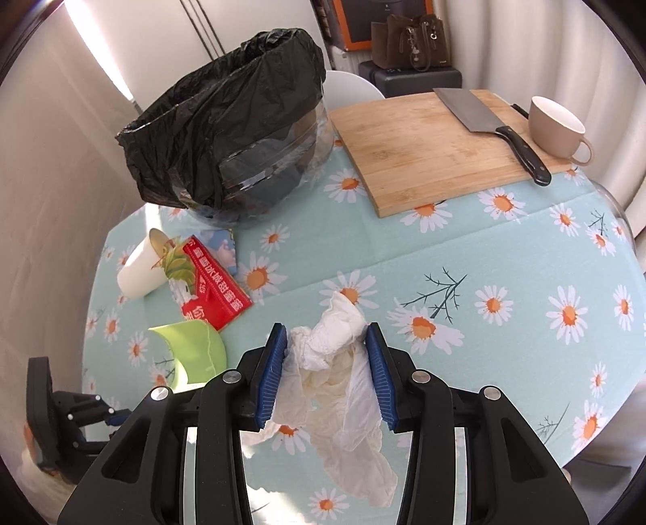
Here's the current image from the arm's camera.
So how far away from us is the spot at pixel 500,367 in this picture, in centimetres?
Approximately 16.5 centimetres.
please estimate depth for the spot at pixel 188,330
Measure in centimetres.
Approximately 23.6 centimetres.
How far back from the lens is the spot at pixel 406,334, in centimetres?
Approximately 20.4 centimetres.
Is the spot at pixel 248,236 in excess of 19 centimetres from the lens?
Yep.
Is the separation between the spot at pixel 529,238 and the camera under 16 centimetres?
Nope.
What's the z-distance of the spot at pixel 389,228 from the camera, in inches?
Approximately 10.1 inches.
